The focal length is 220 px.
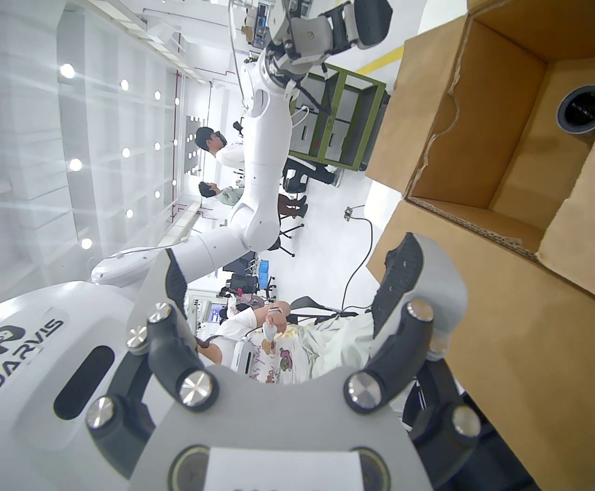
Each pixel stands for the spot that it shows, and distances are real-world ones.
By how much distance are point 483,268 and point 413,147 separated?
194mm

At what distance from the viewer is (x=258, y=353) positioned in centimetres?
94.6

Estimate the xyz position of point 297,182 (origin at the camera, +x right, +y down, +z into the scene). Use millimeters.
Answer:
(119, -851, 3416)

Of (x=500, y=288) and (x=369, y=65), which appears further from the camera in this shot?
(x=369, y=65)

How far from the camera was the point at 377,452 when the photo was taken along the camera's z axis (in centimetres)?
4.7

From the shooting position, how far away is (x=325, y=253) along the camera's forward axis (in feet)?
8.108

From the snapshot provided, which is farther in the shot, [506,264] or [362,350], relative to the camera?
[362,350]

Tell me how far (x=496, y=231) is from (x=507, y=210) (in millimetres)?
166

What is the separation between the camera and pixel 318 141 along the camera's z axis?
5.856 ft

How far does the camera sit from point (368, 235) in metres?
1.730

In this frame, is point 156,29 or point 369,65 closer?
point 369,65

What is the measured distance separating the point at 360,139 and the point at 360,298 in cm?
122.7

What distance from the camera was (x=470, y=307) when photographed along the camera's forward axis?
0.644 ft

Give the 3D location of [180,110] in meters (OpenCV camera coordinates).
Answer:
(-2.970, -3.480, 5.887)

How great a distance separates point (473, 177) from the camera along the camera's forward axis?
1.025 feet

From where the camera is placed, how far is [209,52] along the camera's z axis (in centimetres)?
542.0

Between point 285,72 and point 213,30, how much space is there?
240.50 inches
